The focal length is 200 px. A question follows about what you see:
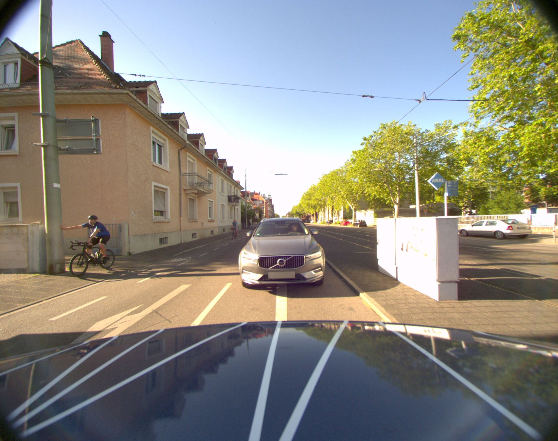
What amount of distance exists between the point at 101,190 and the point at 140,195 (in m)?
1.52

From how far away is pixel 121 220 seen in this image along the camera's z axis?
9.27 m

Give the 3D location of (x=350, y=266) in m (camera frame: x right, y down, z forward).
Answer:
(2.35, 1.44, 6.55)

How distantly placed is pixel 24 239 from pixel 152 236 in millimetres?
5141

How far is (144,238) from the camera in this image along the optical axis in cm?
1026

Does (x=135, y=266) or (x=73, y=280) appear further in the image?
(x=135, y=266)

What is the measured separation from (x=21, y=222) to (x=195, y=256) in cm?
810

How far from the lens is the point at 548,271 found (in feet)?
17.5

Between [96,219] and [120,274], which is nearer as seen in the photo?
[120,274]

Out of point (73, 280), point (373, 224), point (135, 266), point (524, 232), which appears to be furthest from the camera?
point (373, 224)

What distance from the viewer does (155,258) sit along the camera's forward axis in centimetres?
936

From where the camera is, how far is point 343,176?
148 ft

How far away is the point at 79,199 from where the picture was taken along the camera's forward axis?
9221 millimetres

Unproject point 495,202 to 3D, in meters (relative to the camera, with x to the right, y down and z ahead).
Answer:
(23.44, -2.23, 21.33)

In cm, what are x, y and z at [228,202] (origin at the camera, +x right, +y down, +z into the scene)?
(-702, -279, 2666)

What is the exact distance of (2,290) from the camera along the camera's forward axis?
4902 mm

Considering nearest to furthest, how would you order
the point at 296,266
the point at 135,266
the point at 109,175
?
1. the point at 296,266
2. the point at 135,266
3. the point at 109,175

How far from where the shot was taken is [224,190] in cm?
2511

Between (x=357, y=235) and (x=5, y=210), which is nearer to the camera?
(x=5, y=210)

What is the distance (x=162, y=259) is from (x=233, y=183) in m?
21.1

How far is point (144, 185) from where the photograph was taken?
10478 millimetres

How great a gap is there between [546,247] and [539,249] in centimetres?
228

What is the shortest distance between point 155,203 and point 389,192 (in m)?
34.4
